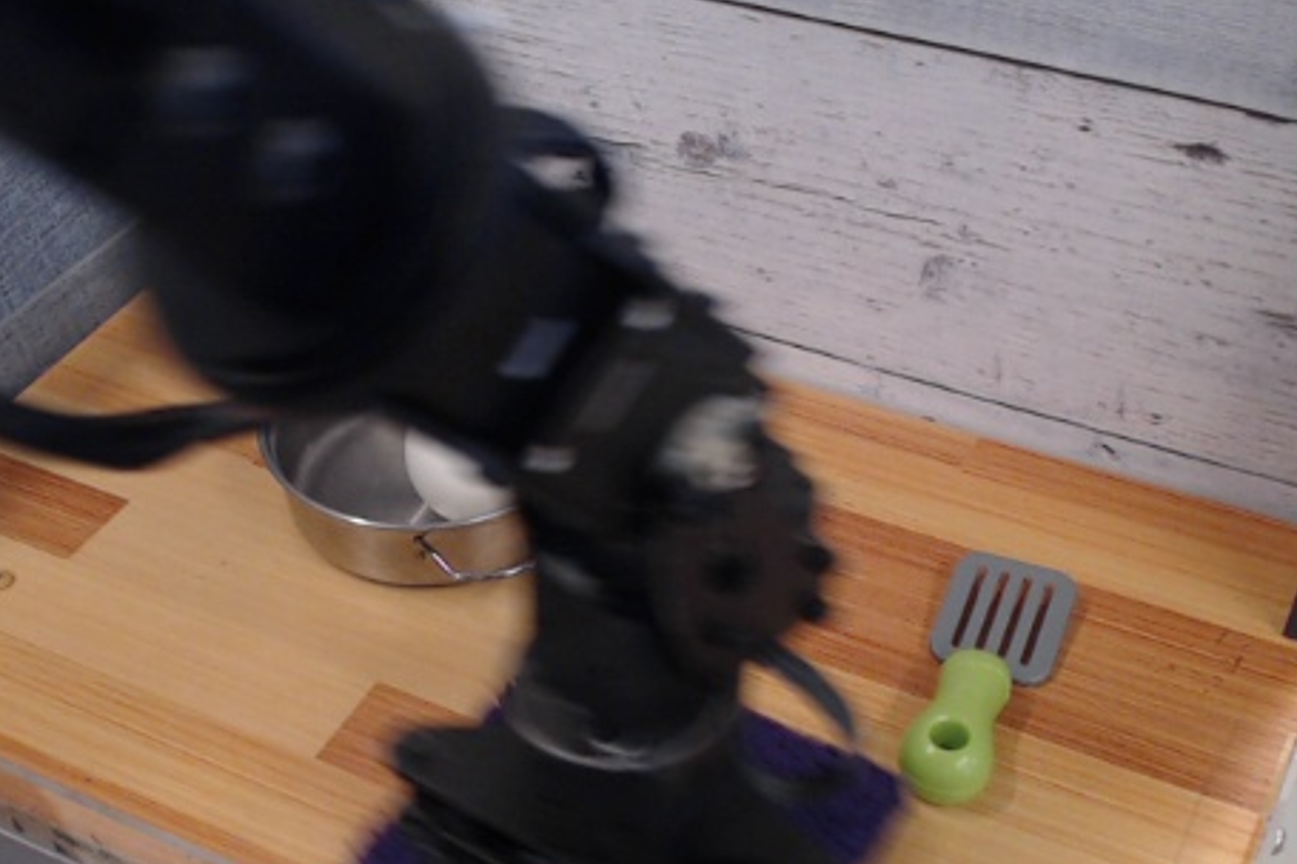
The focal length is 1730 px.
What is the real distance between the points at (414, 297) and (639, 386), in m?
0.056
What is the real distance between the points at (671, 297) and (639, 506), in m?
0.033
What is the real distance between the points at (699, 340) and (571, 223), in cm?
3.0
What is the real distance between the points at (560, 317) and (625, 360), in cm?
1.0
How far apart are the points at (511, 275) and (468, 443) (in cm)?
2.2
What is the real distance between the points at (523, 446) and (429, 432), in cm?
1.3
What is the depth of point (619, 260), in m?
0.218
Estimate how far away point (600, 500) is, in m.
0.242
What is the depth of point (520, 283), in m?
0.214
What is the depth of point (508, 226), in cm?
20.6
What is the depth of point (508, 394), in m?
0.228
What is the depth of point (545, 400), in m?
0.225
